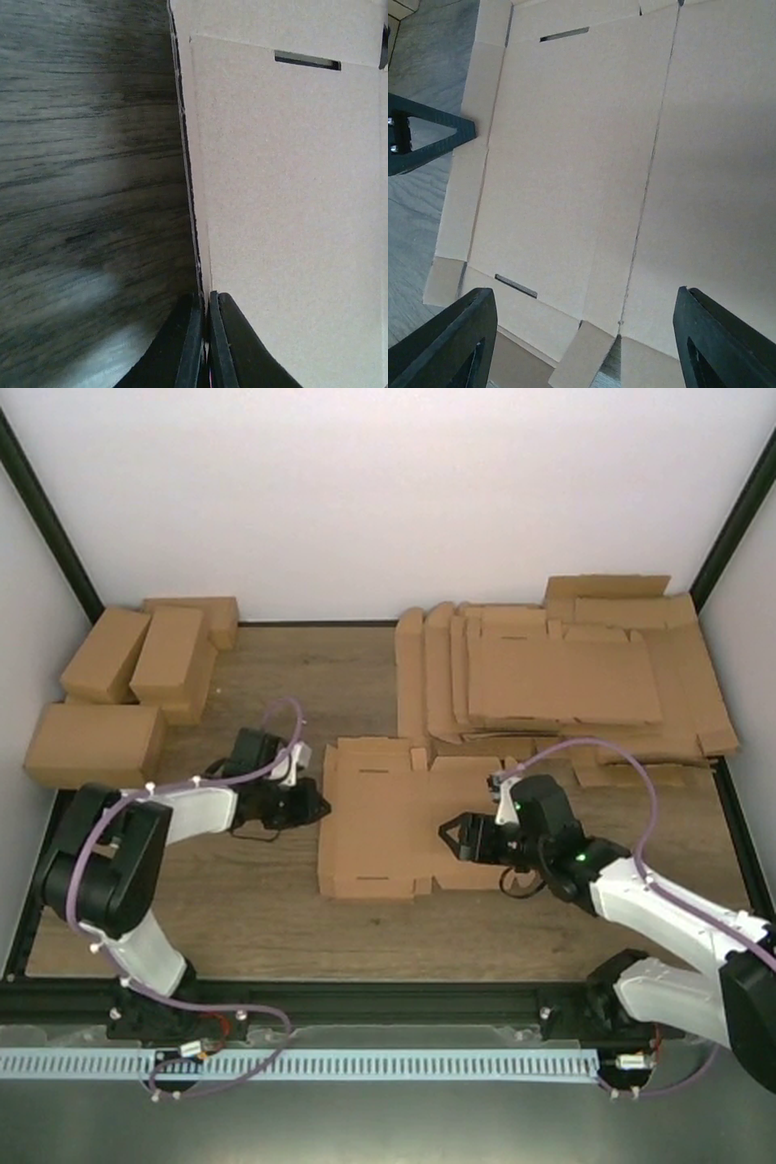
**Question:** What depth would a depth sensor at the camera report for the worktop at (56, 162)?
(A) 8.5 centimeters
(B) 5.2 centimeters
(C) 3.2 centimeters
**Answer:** A

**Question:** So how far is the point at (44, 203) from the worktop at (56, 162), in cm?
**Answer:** 1.2 centimeters.

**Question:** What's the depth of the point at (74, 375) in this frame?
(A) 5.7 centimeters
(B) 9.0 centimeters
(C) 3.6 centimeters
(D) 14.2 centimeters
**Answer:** B

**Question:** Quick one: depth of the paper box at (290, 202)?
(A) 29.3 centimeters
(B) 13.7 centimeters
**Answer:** B

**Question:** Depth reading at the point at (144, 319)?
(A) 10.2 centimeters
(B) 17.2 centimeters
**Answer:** A

